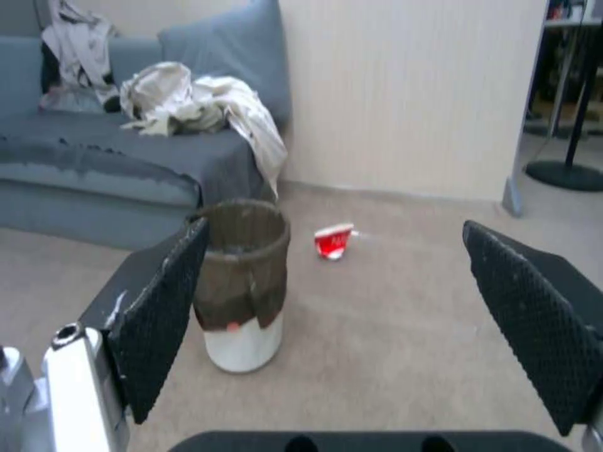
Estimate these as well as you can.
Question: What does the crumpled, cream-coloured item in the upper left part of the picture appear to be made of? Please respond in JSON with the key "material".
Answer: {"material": "fabric"}

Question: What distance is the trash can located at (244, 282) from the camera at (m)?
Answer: Somewhere near 0.63 m.

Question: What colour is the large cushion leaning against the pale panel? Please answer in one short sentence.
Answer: The cushion is blue-grey.

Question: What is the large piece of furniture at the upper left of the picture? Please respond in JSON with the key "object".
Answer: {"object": "sofa"}

